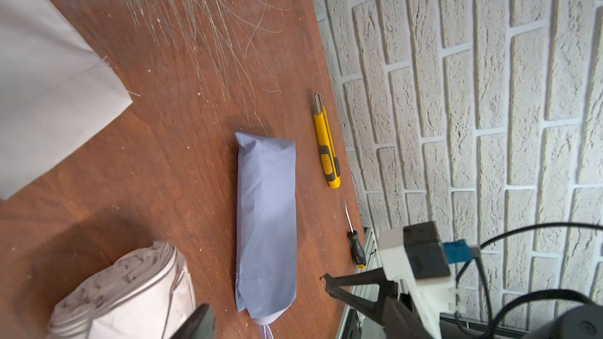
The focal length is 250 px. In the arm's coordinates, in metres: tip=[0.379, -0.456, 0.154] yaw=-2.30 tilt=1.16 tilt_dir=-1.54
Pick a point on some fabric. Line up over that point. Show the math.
Fabric: pixel (112, 324)
Going straight down, the gripper lands at: (168, 283)
Gap right in the picture ~ -0.025 m
Gap up in the picture ~ -0.013 m
Picture right, in the arm's axes = (cos(yaw), sin(yaw)) = (cos(-2.30), sin(-2.30)) = (-0.666, -0.746)
Picture up, in the arm's axes = (-sin(yaw), cos(yaw)) = (0.746, -0.666)
Move = gap right * picture right + gap up * picture up = -0.025 * (-0.666, -0.746) + (-0.013) * (0.746, -0.666) = (0.007, 0.027) m
Target = tip + move = (0.379, -0.456) + (0.007, 0.027) = (0.386, -0.429) m
Length of the move = sqrt(0.007**2 + 0.027**2) = 0.028 m
Already lined up (within 0.02 m)? 0.028 >= 0.02, so no
